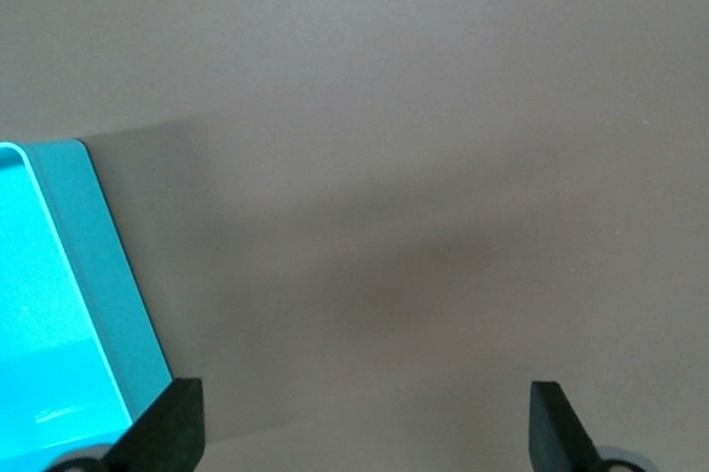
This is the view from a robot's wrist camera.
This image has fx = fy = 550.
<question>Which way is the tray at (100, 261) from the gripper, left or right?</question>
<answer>To center on the tray at (100, 261), the arm must translate left.</answer>
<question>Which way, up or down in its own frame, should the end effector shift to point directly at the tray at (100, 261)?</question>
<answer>In the gripper's own frame, pointing straight at the tray at (100, 261) requires the gripper to move down.</answer>
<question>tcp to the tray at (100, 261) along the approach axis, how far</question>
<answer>The approach-axis offset between the TCP and the tray at (100, 261) is 0.313m.</answer>
